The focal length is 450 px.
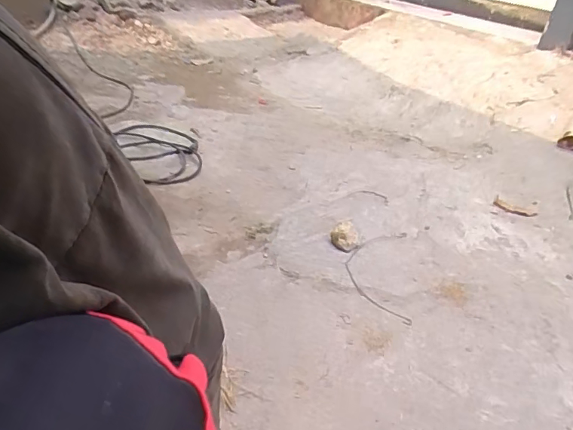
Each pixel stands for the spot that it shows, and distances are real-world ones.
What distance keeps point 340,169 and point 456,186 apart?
0.36m

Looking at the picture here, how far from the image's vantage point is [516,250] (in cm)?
111.3

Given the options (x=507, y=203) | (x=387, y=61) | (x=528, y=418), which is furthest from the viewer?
(x=387, y=61)

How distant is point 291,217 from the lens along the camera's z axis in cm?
110.0

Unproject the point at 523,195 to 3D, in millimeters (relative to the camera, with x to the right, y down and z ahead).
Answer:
(709, -58, 1341)

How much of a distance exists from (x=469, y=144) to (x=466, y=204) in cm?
44.0

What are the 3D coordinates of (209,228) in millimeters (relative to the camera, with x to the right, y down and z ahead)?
(-181, 31, 1062)

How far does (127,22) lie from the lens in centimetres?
240.3

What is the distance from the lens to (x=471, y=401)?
2.312ft

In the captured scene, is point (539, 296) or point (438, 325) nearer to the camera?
point (438, 325)

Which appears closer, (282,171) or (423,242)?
(423,242)

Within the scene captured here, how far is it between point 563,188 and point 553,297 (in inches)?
21.93

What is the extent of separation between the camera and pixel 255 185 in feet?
4.20

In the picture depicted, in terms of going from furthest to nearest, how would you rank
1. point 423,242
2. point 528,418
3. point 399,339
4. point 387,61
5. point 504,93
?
point 387,61 → point 504,93 → point 423,242 → point 399,339 → point 528,418

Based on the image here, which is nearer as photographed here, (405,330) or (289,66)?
(405,330)

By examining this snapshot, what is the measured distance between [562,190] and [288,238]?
0.92m

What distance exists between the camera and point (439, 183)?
1.36m

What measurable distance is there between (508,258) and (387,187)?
1.204 ft

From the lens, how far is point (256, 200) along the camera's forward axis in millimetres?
1201

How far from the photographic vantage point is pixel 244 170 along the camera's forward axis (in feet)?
4.42

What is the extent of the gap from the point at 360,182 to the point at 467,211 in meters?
0.31

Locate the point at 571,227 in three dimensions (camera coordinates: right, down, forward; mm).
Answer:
(795, 35, 1253)

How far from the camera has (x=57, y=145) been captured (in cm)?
19.6
